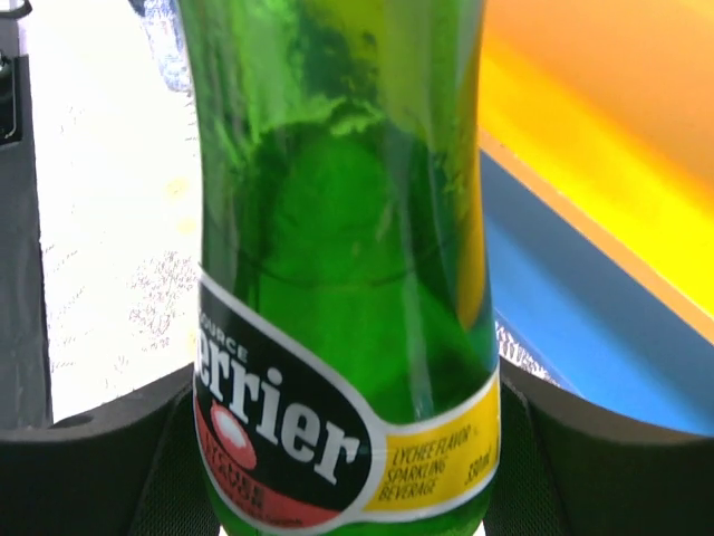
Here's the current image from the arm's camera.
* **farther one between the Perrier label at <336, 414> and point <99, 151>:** Point <99, 151>.
